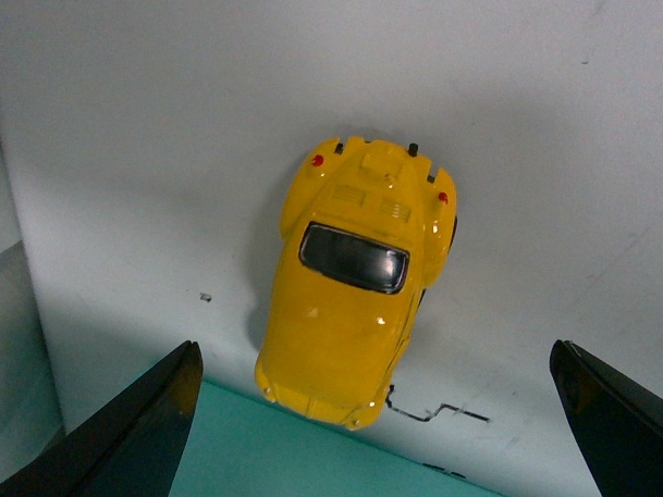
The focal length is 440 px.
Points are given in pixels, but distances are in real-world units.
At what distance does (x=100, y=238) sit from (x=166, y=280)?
29mm

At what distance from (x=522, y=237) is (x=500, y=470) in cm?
11.5

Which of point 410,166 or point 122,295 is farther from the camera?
point 122,295

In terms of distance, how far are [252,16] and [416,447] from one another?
17.5 centimetres

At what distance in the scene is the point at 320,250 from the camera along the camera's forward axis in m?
0.107

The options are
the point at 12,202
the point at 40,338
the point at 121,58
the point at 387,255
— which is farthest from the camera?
the point at 40,338

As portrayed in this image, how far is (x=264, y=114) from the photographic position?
12.5 cm

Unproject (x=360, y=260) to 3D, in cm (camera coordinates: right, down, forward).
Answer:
(0.7, 0.3, 10.5)

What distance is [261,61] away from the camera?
11.7 centimetres

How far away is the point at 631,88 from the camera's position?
0.103 m

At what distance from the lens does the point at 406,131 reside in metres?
0.119

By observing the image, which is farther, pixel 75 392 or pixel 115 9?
pixel 75 392

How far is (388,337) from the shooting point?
10.9cm

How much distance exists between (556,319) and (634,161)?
0.176ft

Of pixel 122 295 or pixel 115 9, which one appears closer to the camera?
pixel 115 9

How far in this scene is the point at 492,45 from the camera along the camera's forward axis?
0.341ft

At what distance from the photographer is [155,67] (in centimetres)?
12.5

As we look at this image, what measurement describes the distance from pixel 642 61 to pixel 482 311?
0.264ft

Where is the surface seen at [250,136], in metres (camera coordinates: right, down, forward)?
(-0.024, -0.033, 0.129)

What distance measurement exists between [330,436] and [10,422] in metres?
0.162

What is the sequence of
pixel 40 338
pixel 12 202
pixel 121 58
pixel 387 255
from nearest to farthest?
pixel 387 255, pixel 121 58, pixel 12 202, pixel 40 338

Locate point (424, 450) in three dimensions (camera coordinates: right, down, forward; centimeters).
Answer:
(4.0, 8.8, 18.8)

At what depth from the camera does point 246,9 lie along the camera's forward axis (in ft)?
0.366
